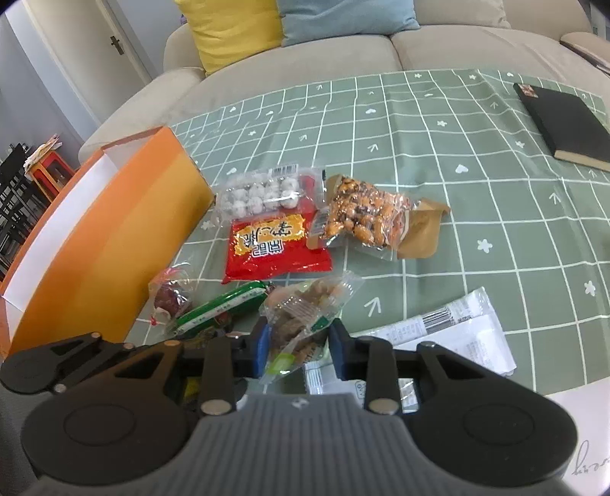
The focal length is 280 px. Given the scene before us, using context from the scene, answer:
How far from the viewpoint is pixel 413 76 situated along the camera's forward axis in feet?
1.336

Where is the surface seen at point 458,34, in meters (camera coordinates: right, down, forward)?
(0.404, -0.573, 0.485)

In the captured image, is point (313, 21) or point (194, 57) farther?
point (194, 57)

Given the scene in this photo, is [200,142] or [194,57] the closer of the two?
[200,142]

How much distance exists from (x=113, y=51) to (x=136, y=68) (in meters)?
0.353

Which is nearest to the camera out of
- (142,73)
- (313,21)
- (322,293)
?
(322,293)

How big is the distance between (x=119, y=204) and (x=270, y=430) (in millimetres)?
260

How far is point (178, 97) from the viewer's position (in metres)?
0.842

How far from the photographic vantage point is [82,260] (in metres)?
0.203

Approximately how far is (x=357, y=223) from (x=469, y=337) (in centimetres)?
11.8

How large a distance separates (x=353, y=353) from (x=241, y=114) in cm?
53.0

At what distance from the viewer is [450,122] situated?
0.296m

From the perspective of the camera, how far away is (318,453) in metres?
0.043

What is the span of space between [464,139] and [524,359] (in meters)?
0.247

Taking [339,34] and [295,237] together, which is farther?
[339,34]

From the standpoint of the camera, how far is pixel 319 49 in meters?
0.605

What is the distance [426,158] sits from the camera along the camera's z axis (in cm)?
27.0

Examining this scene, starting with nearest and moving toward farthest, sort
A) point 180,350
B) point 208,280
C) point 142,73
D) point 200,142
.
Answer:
point 180,350 → point 208,280 → point 200,142 → point 142,73

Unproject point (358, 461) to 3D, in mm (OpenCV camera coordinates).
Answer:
(10, 36, 40)

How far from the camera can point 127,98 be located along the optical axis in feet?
6.656

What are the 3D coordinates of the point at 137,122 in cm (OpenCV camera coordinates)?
(-52.1, -42.7, 72.7)

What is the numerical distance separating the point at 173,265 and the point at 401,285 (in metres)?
0.235

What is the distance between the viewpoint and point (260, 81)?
0.575 m
